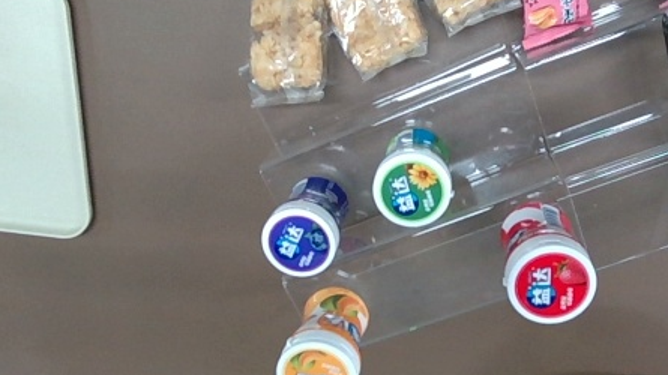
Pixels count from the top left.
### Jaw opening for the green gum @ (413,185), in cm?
5.3 cm

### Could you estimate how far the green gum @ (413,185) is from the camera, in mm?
405 mm

